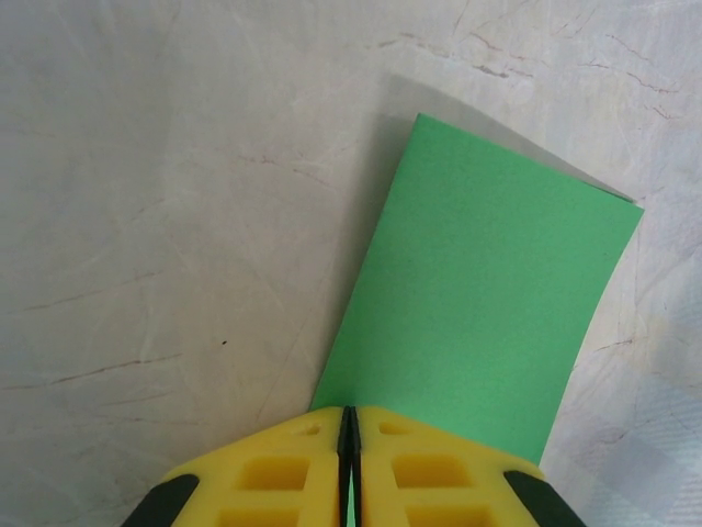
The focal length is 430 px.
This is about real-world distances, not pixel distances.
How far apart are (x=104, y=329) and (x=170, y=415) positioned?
19mm

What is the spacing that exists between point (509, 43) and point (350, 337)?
6.7cm

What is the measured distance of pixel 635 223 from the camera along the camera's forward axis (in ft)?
0.427

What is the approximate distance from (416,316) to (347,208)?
31 mm

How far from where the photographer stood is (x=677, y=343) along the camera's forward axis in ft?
0.612

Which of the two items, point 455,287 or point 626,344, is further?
point 626,344

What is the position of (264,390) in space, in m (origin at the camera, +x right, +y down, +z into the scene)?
(-0.015, 0.023, 0.080)

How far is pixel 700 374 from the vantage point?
0.217m

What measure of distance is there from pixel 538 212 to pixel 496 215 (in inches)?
0.58

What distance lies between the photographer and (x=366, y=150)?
0.076 meters

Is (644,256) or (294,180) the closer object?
(294,180)

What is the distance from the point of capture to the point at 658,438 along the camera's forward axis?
0.700ft

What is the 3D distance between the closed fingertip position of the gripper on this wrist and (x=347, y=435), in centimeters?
1.7

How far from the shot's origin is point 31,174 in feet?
0.170

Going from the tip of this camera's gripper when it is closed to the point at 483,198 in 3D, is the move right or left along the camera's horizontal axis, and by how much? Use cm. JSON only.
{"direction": "right", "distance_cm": 3.0}

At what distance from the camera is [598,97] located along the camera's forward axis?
0.105 metres

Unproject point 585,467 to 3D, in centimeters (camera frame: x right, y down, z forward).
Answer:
(9.8, 8.2, 17.4)

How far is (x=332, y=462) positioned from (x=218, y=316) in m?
0.029

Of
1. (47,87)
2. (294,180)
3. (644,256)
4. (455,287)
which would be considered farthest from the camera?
(644,256)

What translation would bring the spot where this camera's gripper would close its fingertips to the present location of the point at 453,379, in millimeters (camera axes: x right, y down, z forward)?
(26, -7, 12)

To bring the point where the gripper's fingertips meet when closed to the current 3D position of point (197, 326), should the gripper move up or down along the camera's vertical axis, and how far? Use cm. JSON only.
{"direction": "up", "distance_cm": 2.5}

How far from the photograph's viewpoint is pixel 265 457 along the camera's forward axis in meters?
0.070

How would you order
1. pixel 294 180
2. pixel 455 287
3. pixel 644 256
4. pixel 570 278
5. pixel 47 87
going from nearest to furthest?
pixel 47 87 → pixel 294 180 → pixel 455 287 → pixel 570 278 → pixel 644 256

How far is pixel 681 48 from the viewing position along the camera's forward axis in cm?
11.8

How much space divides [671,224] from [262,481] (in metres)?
0.156

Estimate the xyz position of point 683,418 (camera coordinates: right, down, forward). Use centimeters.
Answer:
(17.9, 8.1, 22.4)

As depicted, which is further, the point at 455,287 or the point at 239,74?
the point at 455,287
